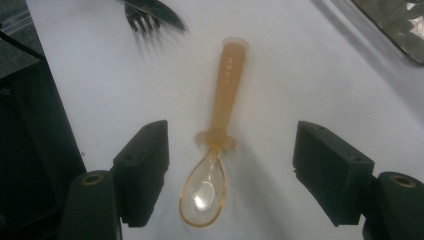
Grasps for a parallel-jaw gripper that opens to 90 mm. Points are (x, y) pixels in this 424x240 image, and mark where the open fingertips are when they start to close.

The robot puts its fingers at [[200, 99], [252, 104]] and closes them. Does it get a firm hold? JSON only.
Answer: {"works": true}

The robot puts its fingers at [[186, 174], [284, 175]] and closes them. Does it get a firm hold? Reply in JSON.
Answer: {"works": false, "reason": "misses"}

